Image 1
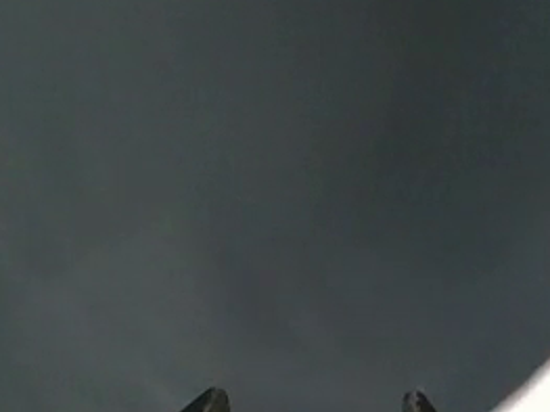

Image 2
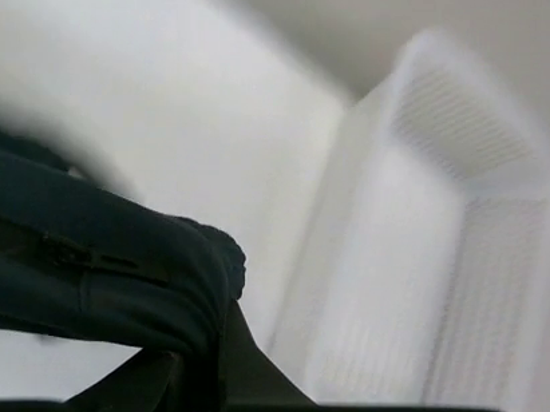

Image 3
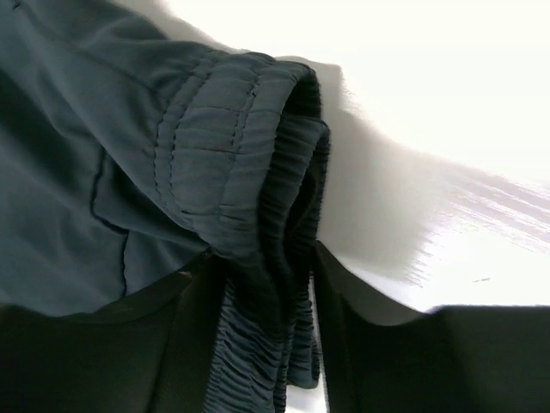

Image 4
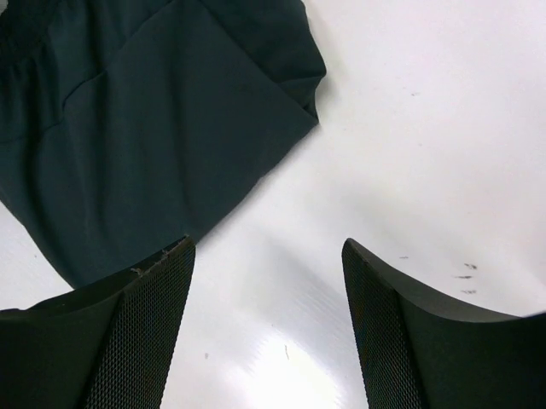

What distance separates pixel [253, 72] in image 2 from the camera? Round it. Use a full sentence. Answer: Looking through the camera, pixel [253, 72] in image 2 is about 47cm away.
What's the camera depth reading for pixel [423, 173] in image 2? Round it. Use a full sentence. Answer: Measured from the camera, pixel [423, 173] in image 2 is 58cm away.
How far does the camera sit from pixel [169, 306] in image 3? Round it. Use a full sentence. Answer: Pixel [169, 306] in image 3 lies at roughly 8cm from the camera.
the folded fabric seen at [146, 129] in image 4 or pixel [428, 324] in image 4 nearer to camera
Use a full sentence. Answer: When the folded fabric seen at [146, 129] in image 4 and pixel [428, 324] in image 4 are compared by distance to the camera, the closer is pixel [428, 324] in image 4.
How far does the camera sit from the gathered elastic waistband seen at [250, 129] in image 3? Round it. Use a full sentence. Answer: Looking through the camera, the gathered elastic waistband seen at [250, 129] in image 3 is about 12cm away.
